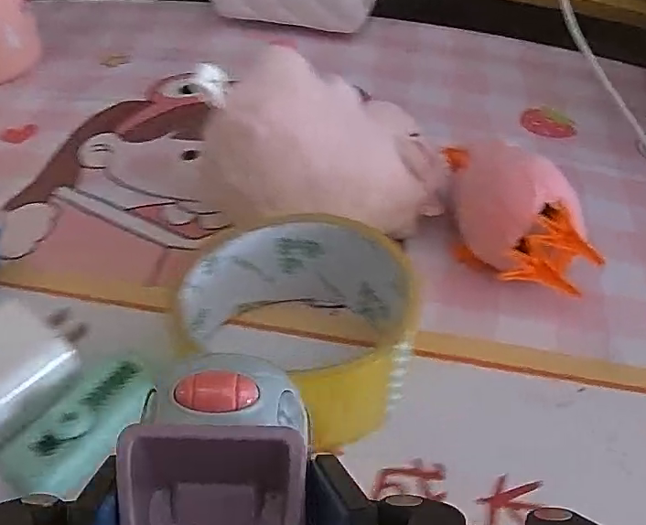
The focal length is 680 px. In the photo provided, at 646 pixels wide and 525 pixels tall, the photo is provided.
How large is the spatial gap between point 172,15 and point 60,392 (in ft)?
1.312

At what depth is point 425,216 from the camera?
0.337 meters

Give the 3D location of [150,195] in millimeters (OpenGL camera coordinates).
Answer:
(-88, 35, -344)

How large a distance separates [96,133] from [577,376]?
11.80 inches

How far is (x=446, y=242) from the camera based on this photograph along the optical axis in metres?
0.323

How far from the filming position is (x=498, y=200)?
29.0cm

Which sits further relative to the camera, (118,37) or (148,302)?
(118,37)

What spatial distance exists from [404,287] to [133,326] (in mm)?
114

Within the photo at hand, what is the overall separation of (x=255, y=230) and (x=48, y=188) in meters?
0.154

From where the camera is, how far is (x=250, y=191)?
28.5cm

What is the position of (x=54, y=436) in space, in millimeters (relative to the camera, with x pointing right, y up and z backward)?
(-90, -59, -214)

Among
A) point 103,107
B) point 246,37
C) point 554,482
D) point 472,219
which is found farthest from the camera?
point 246,37

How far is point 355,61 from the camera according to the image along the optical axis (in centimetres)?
47.2

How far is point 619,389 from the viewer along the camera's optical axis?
0.851 ft

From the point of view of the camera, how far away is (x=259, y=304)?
0.285 m

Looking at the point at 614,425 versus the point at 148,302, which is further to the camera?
the point at 148,302

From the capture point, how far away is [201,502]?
0.392 feet

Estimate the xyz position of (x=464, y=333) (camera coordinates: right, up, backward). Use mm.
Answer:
(59, -29, -280)

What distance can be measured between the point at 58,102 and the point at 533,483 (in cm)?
36.9

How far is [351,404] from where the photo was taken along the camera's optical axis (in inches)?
8.79

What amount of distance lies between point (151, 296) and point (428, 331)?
11.9cm

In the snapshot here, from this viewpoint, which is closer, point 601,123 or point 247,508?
point 247,508

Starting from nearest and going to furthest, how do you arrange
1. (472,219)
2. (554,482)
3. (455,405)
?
(554,482) < (455,405) < (472,219)
